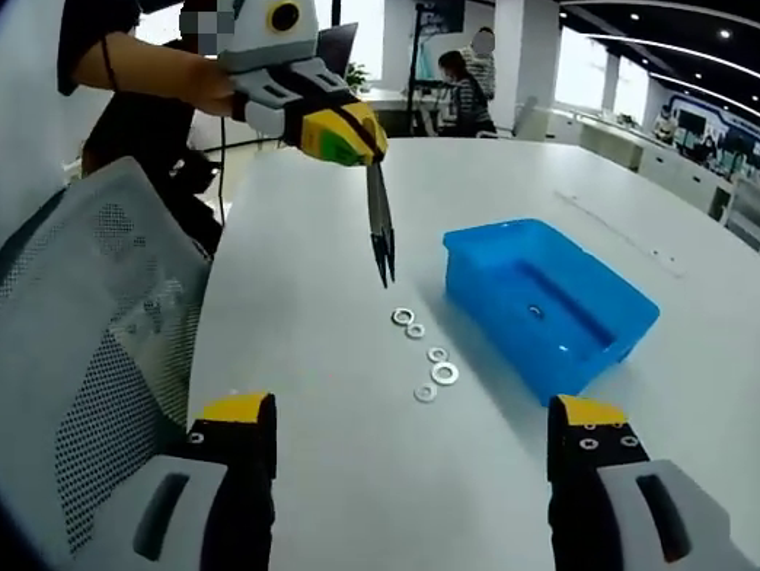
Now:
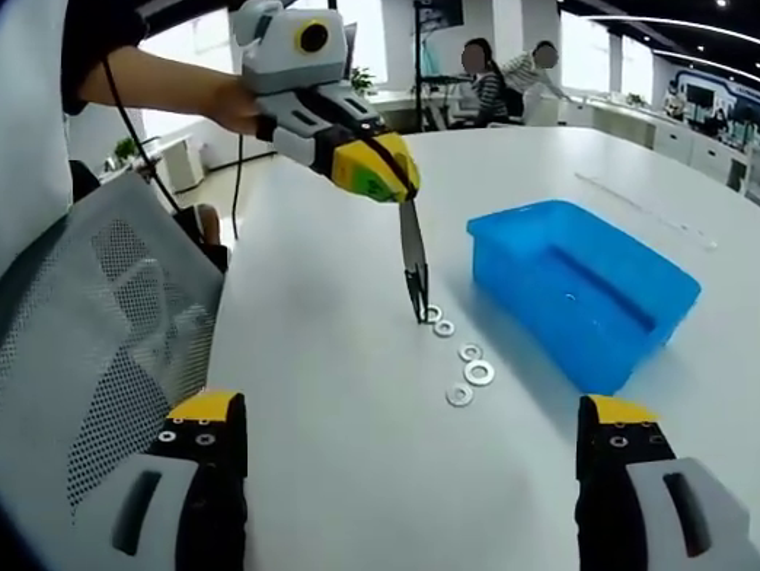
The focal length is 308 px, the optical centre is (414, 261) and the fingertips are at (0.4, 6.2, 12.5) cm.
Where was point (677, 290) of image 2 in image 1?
[637, 312]
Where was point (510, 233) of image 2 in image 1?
[484, 248]
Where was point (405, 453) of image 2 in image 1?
[373, 442]
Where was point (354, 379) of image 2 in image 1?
[328, 371]
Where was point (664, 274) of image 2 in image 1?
[626, 296]
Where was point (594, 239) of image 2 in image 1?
[563, 259]
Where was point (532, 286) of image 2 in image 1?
[499, 298]
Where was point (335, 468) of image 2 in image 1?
[308, 453]
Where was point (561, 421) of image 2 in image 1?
[519, 424]
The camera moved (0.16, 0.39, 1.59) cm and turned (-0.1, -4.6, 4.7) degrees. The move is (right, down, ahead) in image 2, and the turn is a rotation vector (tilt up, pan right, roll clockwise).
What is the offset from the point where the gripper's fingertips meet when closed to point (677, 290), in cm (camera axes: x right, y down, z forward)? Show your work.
Same point in image 1: (637, 312)
Lens distortion: too large to triangulate
Estimated depth ~ 17.2 cm
Right of the camera ~ 20.3 cm
Down from the camera ~ 2.3 cm
From the fingertips = (right, down, depth) - fingertips = (20.3, 2.3, 17.2) - (0.4, 6.2, 12.5) = (19.9, -3.9, 4.7) cm
Is that point where the fingertips would close? no
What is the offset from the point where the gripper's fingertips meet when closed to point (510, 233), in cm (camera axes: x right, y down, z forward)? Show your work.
Same point in image 1: (484, 248)
Lens distortion: small
Corrected for the turn = (484, 248) rotated by (0.1, 4.6, -4.7) degrees = (509, 240)
Disparity in y = 240 - 233 = 7 px, too small to triangulate
Estimated depth ~ 26.4 cm
Right of the camera ~ 8.5 cm
Down from the camera ~ -2.4 cm
From the fingertips = (right, down, depth) - fingertips = (8.5, -2.4, 26.4) - (0.4, 6.2, 12.5) = (8.1, -8.6, 13.9) cm
Is that point where the fingertips would close? no
